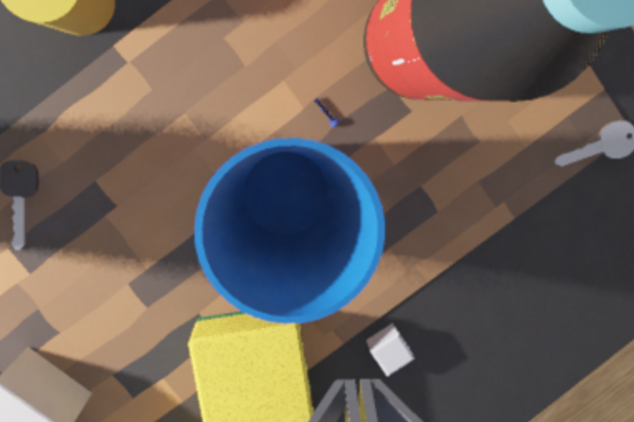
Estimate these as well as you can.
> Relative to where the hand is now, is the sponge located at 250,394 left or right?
To grasp the sponge located at 250,394, the jaws have to slide left.
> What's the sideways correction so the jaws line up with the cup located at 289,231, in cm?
With respect to the gripper tips, the lateral displacement of the cup located at 289,231 is 1.2 centimetres left.
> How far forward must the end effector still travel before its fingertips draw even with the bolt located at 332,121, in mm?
Along where the gripper points, the separation between its tips and the bolt located at 332,121 is 265 millimetres.
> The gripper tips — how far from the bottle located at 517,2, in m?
The distance separating the bottle located at 517,2 from the fingertips is 0.127 metres.
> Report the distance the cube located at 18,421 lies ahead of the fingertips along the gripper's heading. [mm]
In the gripper's forward direction, the gap from the tips to the cube located at 18,421 measures 176 millimetres.
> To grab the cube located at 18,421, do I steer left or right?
To bring the tool in line with the cube located at 18,421, nudge it left.
